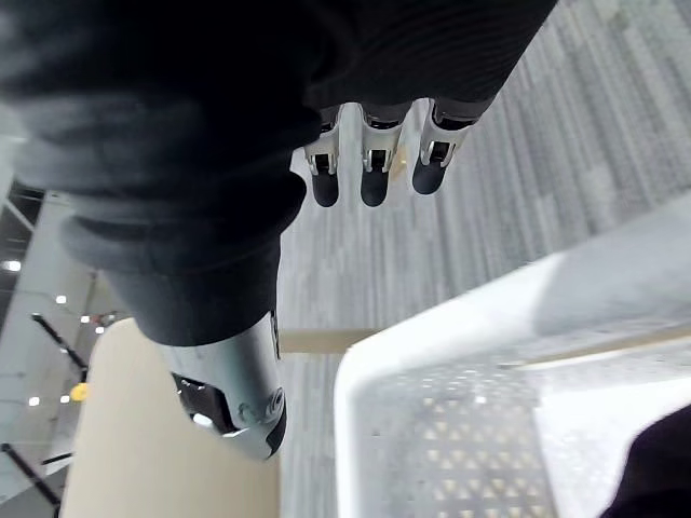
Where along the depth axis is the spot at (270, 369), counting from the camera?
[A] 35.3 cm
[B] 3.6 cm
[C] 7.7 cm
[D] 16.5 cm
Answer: [C]
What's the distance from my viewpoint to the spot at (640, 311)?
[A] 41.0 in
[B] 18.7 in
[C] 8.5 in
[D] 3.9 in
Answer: [D]
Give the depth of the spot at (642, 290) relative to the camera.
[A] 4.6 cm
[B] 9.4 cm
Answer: [B]
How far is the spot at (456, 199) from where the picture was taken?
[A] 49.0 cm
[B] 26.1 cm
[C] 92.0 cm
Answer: [C]
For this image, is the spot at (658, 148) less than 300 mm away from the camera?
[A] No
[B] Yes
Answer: [A]
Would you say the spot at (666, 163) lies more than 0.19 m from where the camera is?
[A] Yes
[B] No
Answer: [A]
